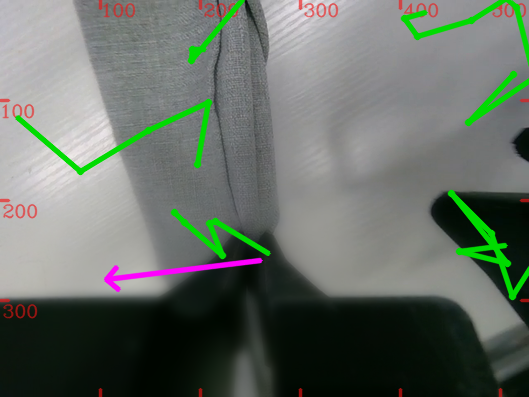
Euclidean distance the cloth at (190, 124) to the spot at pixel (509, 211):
4.7 inches
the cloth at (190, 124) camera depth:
5.4 inches
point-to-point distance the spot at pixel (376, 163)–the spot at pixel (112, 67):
5.8 inches
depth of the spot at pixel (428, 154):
7.5 inches
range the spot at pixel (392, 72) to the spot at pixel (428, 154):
2.1 inches
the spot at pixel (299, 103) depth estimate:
6.9 inches
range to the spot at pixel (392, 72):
6.9 inches
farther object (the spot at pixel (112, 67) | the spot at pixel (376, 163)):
the spot at pixel (376, 163)
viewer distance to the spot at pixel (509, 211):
3.9 inches
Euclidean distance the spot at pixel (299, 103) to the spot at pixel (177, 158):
2.9 inches
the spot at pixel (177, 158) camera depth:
5.7 inches
